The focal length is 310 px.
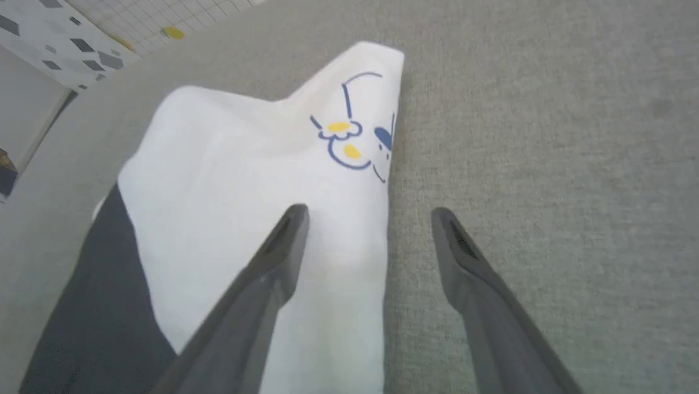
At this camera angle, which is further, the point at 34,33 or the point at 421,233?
the point at 34,33

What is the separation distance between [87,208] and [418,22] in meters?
0.325

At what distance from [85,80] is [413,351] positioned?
70.69 inches

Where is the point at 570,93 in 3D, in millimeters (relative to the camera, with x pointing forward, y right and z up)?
(131, 98, 46)

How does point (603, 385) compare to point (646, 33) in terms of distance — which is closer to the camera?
point (603, 385)

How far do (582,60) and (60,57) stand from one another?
5.703ft

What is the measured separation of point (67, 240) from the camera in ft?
0.922

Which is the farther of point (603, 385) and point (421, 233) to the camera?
point (421, 233)

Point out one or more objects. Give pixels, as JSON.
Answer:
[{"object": "black sleeve", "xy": [99, 313]}]

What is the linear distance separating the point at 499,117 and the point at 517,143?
0.053ft

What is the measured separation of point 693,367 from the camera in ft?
0.278

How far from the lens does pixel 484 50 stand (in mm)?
161

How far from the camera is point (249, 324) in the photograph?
69mm

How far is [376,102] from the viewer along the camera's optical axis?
0.148 metres

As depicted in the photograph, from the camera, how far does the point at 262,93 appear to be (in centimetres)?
23.5

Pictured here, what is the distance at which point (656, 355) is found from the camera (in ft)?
0.294

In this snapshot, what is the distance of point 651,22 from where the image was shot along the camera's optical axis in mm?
128

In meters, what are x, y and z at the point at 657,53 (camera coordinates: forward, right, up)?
(0.121, 0.131, 0.061)
